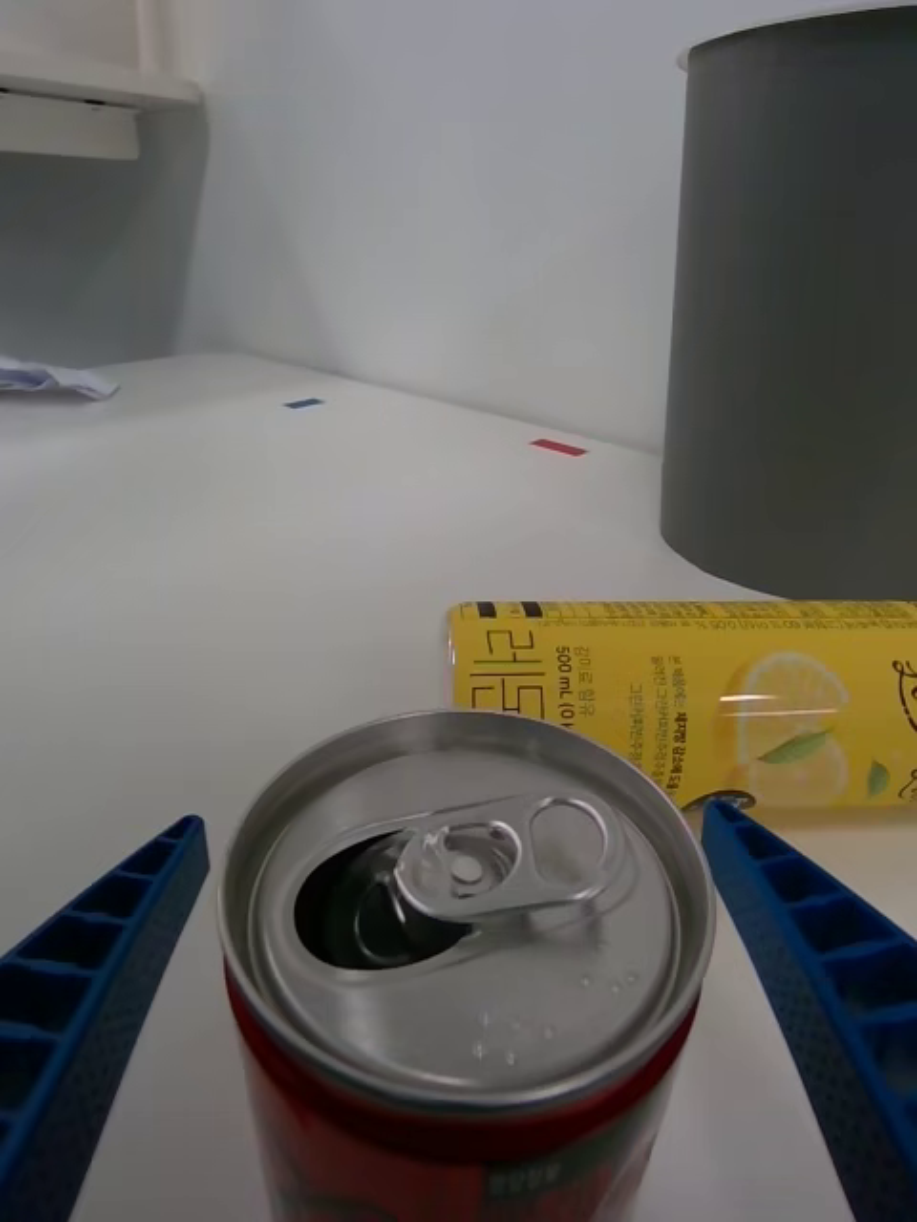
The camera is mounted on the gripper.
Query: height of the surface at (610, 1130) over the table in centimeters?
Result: Measured up from the table, the surface at (610, 1130) is at 9.6 centimeters.
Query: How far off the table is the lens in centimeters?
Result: The camera is 16.9 centimeters above the table.
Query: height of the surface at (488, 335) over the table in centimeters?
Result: Relative to the table, the height of the surface at (488, 335) is 6.4 centimeters.
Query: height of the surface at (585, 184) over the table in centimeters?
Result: Measured up from the table, the surface at (585, 184) is at 18.0 centimeters.
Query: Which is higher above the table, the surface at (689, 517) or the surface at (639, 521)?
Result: The one that's higher is the surface at (689, 517).
